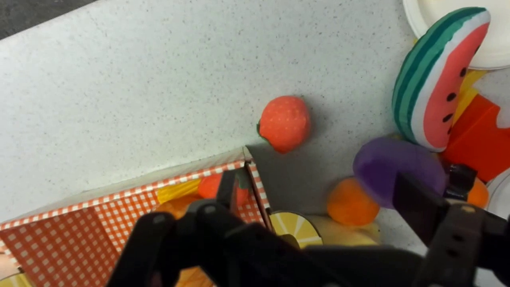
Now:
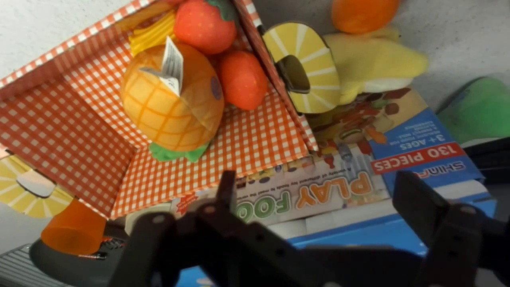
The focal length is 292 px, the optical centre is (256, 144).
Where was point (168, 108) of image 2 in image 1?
hidden
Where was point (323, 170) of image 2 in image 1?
out of view
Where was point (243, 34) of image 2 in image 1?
[255, 201]
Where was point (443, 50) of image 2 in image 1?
[412, 246]
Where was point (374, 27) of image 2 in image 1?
[358, 223]
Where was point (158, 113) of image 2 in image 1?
hidden
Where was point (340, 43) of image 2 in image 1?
[330, 231]
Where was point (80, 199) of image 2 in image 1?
out of view
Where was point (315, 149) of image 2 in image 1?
out of view
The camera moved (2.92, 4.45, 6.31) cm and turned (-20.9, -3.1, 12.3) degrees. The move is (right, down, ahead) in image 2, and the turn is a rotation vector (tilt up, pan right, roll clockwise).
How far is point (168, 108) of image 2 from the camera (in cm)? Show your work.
In image 1: hidden, so can't triangulate
Estimated depth: about 22.9 cm
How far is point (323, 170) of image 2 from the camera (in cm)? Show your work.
In image 1: out of view, so can't triangulate
Estimated depth: about 26.7 cm
